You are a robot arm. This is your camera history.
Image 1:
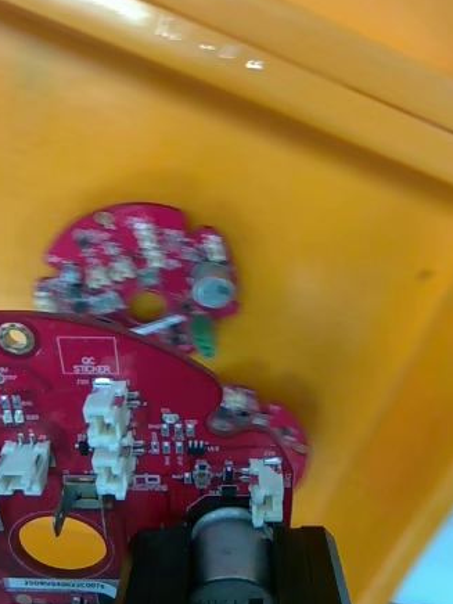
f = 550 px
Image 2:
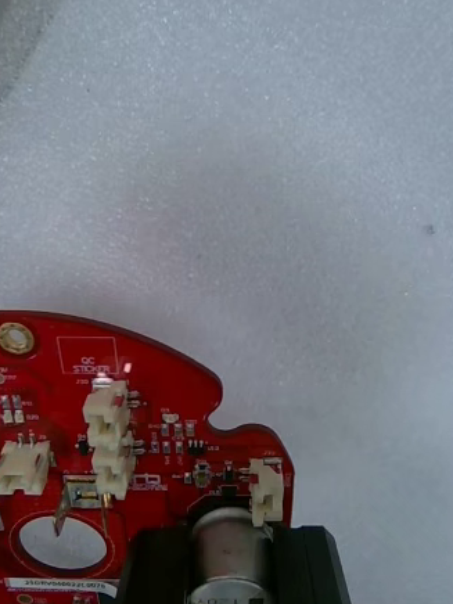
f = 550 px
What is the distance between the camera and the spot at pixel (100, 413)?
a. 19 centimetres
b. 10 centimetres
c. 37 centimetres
b

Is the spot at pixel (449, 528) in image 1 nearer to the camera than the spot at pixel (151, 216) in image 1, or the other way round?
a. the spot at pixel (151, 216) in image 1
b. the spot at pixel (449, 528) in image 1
a

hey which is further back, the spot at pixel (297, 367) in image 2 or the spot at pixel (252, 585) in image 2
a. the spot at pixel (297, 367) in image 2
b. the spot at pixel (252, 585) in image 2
a

